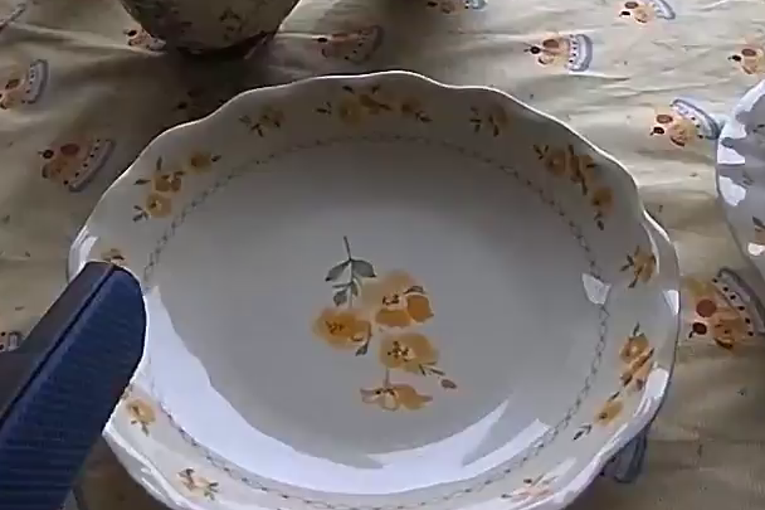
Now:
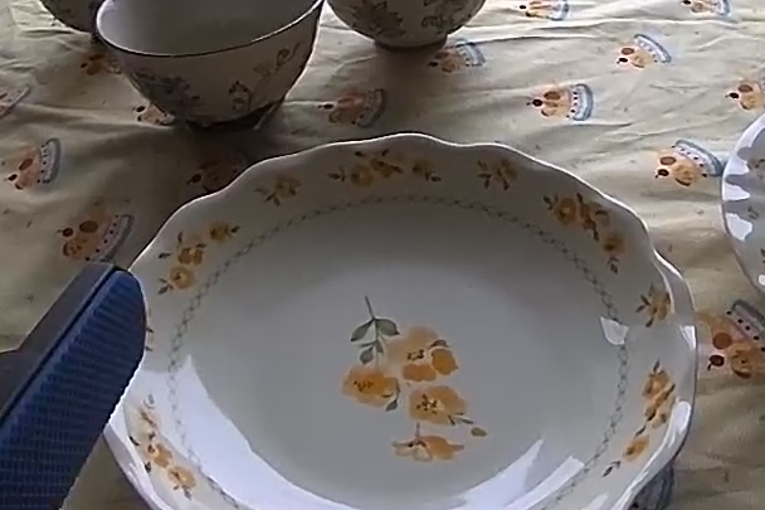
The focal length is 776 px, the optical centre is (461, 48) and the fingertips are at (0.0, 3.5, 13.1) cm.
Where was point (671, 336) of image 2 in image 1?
[653, 300]
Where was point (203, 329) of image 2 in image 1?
[175, 259]
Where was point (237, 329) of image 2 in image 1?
[210, 261]
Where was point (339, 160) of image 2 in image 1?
[327, 94]
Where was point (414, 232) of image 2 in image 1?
[399, 172]
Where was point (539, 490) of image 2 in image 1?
[505, 449]
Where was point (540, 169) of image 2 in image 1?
[533, 117]
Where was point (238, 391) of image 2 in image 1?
[205, 325]
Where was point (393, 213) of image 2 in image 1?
[378, 151]
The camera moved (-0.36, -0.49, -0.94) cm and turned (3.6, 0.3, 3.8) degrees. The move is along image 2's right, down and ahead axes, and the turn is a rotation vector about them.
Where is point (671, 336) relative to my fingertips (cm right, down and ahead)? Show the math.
Match in image 1: (653, 300)
Lens distortion: too large to triangulate
Depth by eye ~ 25.4 cm
Right of the camera ~ 7.4 cm
Down from the camera ~ 10.2 cm
Offset = (right, down, depth) - fingertips = (7.4, 10.2, 25.4) - (0.0, 3.5, 13.1) = (7.4, 6.7, 12.3) cm
Would the fingertips close on that exact spot? no
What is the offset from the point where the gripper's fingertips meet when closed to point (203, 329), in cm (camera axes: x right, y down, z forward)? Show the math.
Match in image 1: (175, 259)
Lens distortion: too large to triangulate
Depth by eye ~ 28.0 cm
Right of the camera ~ -10.2 cm
Down from the camera ~ 11.1 cm
Offset = (right, down, depth) - fingertips = (-10.2, 11.1, 28.0) - (0.0, 3.5, 13.1) = (-10.2, 7.6, 14.9) cm
Would the fingertips close on that exact spot? no
